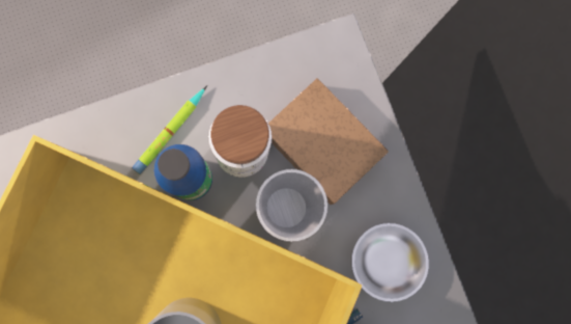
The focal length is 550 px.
How far does the cup at (x=291, y=205) sit from the spot at (x=135, y=298)? I need it in cm. Number only. 22.5
Distance to the cup at (x=291, y=205) exceeds distance to the bottle at (x=182, y=172) by how much? I need it in cm. Number only. 16.7
Calculate the distance from the spot at (x=189, y=150) to the bottle at (x=182, y=172). I need it in cm. Number only. 4.8
Say the depth of the spot at (x=54, y=222). I need it in cm. Number only. 67.7
Looking at this photo, what's the depth of the spot at (x=244, y=23)? I need it in cm. Number only. 164.0
